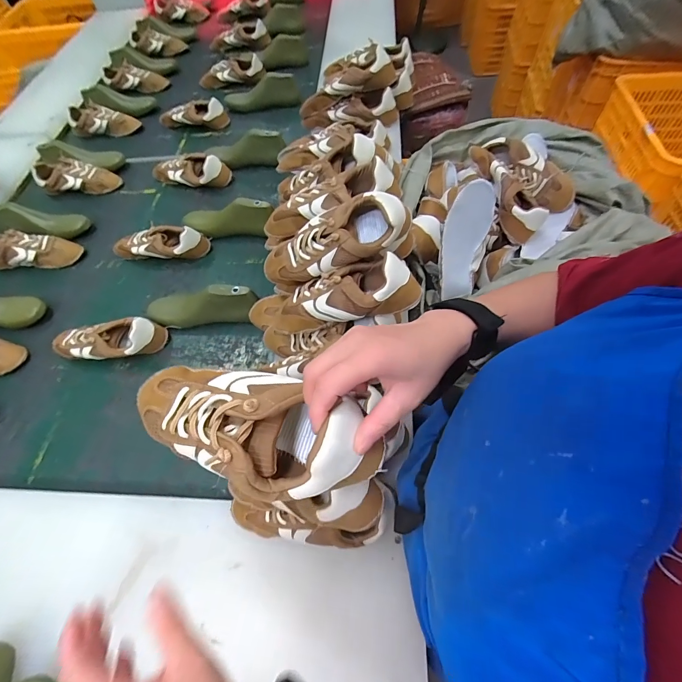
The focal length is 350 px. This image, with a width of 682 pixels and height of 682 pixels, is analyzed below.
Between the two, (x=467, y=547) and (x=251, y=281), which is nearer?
(x=467, y=547)

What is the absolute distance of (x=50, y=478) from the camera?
606mm

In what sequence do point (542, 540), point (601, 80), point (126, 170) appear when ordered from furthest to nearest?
1. point (601, 80)
2. point (126, 170)
3. point (542, 540)

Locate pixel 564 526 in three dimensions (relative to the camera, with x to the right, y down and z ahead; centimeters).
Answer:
(10.8, 9.0, 16.8)

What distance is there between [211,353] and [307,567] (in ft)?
1.385

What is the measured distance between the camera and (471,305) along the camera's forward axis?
0.966ft

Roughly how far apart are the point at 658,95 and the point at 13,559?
1.992 meters

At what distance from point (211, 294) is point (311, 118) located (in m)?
0.633

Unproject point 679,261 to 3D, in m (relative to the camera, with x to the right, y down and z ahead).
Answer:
(0.221, -0.052, 0.228)

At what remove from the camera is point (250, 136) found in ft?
3.033

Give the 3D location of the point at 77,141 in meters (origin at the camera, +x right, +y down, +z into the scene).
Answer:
(-0.839, -0.635, 1.112)

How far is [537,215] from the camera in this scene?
2.191ft

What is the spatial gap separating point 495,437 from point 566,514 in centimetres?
6.0

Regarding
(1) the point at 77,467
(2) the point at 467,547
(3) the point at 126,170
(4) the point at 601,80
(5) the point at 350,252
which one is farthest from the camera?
(4) the point at 601,80

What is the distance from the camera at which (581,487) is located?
0.171 metres

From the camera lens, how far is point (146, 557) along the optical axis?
0.492 meters

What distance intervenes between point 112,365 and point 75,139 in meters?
0.899

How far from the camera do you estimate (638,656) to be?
12.1 centimetres

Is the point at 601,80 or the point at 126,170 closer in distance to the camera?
the point at 126,170

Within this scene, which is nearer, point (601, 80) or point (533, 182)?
point (533, 182)

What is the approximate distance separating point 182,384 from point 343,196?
0.374m

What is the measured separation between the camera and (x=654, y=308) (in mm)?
193

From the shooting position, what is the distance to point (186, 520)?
19.46 inches
